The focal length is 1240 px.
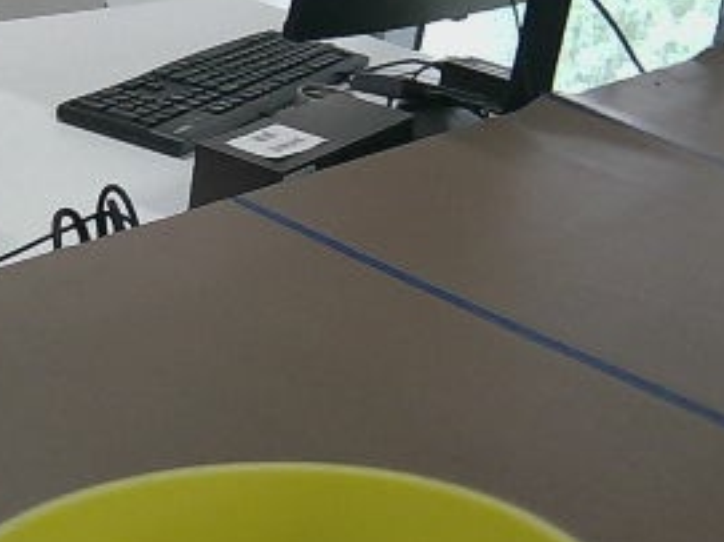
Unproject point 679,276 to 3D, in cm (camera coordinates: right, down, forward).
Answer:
(18.5, 0.3, 77.0)

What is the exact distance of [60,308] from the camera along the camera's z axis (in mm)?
598

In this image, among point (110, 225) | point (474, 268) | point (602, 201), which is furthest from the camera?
point (602, 201)

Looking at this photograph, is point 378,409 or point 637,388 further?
point 637,388

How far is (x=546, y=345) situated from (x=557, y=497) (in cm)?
14.0

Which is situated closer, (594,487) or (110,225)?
(594,487)

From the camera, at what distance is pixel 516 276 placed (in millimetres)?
730

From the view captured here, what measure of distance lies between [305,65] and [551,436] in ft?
2.770

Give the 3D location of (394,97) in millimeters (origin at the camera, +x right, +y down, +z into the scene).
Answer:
(30, -169, 1219)

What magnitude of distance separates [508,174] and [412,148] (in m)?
0.071

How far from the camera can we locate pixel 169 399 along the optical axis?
1.774 ft

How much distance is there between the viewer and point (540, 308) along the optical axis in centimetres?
69.4

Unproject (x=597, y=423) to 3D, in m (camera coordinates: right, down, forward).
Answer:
(0.106, 0.070, 0.593)

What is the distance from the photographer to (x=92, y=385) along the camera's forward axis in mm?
540

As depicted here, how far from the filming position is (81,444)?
1.636 ft

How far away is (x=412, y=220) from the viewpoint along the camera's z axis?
30.68 inches

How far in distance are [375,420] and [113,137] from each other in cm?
62.3

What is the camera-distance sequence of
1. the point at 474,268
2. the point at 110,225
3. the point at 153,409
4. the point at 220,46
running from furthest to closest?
the point at 220,46 → the point at 110,225 → the point at 474,268 → the point at 153,409

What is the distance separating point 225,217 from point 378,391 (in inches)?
7.71

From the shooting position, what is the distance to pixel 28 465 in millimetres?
479

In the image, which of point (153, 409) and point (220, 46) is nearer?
point (153, 409)

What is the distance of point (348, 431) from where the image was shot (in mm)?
546

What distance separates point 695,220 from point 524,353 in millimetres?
270
